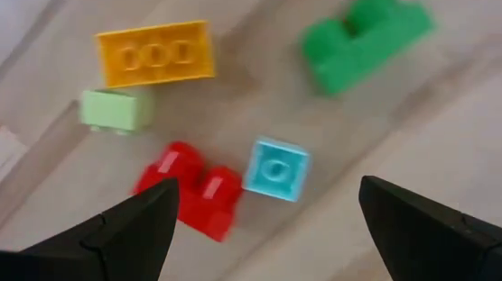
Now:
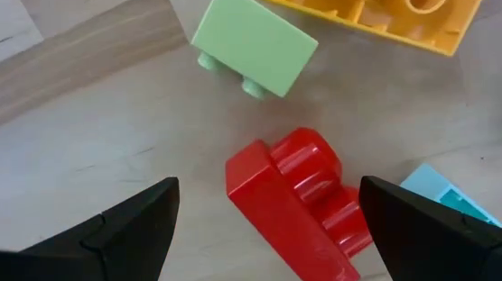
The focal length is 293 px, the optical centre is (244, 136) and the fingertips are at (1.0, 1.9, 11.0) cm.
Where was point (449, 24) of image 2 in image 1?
[203, 61]
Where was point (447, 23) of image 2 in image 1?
[203, 61]
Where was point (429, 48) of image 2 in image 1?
[198, 77]
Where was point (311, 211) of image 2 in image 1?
[192, 191]
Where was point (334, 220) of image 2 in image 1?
[209, 191]
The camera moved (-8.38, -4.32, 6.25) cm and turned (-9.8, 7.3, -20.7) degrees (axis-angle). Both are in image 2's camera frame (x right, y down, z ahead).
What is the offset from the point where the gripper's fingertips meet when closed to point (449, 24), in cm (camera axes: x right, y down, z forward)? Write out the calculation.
In image 1: (203, 61)
Lens distortion: small
With the camera's turn undone = (203, 61) rotated by (9.8, -7.3, 20.7) degrees = (202, -14)
Disparity in x = 202 - 449 = -247 px
Pixels from centre = 202 - 244 = -42 px
Depth = (focal length × move right - pixels from centre × move ahead) / disparity = (293 × (-8.38) - (-42) × 6.25) / (-247) = (-2455.34 - (-262.5)) / (-247) = -2192.84 / (-247) = 8.9 cm
Right of the camera = (x - centre x) × depth / focal length = (449 - 244) × 8.9 / 293 = 6.2 cm
Down from the camera = (y - centre y) × depth / focal length = (24 - 136) × 8.9 / 293 = -3.4 cm
Offset = (right, down, depth) - fingertips = (6.2, -3.4, 8.9) - (1.0, 1.9, 11.0) = (5.2, -5.3, -2.1) cm
Between the fingers? no
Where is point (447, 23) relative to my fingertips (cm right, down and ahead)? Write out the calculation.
In image 1: (203, 61)
Lens distortion: small
With the camera's turn undone = (203, 61) rotated by (9.8, -7.3, 20.7) degrees = (202, -14)
Disparity in x = 202 - 447 = -245 px
Pixels from centre = 202 - 244 = -42 px
Depth = (focal length × move right - pixels from centre × move ahead) / disparity = (293 × (-8.38) - (-42) × 6.25) / (-245) = (-2455.34 - (-262.5)) / (-245) = -2192.84 / (-245) = 9.0 cm
Right of the camera = (x - centre x) × depth / focal length = (447 - 244) × 9.0 / 293 = 6.2 cm
Down from the camera = (y - centre y) × depth / focal length = (23 - 136) × 9.0 / 293 = -3.5 cm
Offset = (right, down, depth) - fingertips = (6.2, -3.5, 9.0) - (1.0, 1.9, 11.0) = (5.2, -5.4, -2.0) cm
Between the fingers? no
